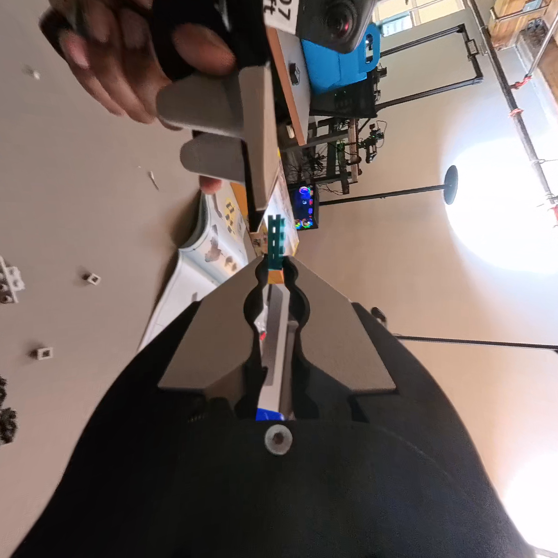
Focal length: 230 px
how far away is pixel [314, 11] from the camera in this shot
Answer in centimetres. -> About 16.2 centimetres
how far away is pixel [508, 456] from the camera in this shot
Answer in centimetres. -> About 191.5 centimetres
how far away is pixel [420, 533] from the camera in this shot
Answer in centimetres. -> About 4.0 centimetres
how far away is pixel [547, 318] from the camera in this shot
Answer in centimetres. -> About 211.4 centimetres
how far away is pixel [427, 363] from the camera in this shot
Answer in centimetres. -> About 229.9 centimetres
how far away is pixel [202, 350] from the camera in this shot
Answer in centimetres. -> About 7.4 centimetres
